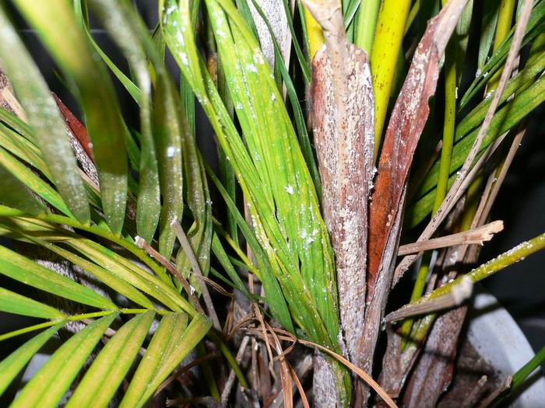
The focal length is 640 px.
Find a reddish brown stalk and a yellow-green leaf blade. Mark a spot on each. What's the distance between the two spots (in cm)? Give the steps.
Reddish brown stalk: at (455, 238), depth ~ 39.3 cm
Yellow-green leaf blade: at (111, 364), depth ~ 35.3 cm
Offset in the image plane ~ 21.1 cm
Depth offset = 39.3 - 35.3 = 4.0 cm
Straight-line distance = sqrt(offset in the image plane**2 + depth offset**2) = sqrt(21.1**2 + 4.0**2) = 21.5 cm
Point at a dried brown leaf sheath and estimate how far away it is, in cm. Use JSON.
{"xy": [400, 148], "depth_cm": 38.6}
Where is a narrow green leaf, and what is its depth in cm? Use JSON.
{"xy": [195, 192], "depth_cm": 38.7}
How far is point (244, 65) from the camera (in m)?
0.35
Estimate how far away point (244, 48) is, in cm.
34.5
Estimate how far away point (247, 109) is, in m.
0.36
